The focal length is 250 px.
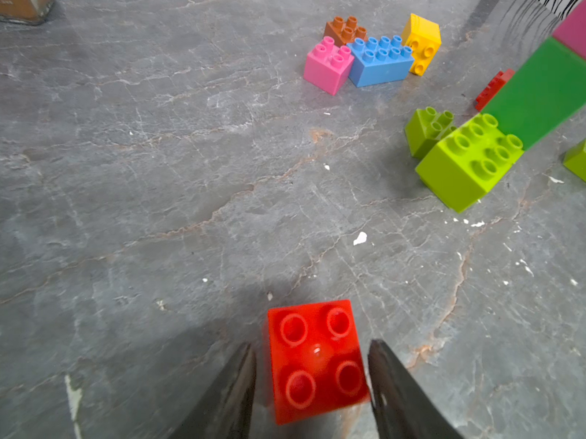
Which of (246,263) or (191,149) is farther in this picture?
(191,149)

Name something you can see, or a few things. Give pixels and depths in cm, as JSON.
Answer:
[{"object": "red square brick", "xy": [315, 361], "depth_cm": 8.2}]

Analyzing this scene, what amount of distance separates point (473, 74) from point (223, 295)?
14.01 inches

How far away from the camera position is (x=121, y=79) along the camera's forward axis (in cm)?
17.7

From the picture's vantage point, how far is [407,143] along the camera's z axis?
20.1 centimetres

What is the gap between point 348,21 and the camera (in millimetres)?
230

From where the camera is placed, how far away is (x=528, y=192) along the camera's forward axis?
0.661ft

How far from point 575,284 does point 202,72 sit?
1.029 feet

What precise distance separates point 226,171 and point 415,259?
0.13 metres

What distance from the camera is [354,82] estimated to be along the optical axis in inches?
8.80

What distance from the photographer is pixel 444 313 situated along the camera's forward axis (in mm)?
138

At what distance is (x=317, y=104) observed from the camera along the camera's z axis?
0.666 feet

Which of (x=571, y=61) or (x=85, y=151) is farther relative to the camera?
(x=85, y=151)

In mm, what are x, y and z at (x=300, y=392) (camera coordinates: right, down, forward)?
(3, 51, 77)

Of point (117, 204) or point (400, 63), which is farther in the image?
point (400, 63)

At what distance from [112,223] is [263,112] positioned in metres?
0.12

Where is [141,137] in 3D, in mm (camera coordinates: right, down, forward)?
(-92, -47, 159)

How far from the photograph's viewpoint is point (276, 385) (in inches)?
3.07
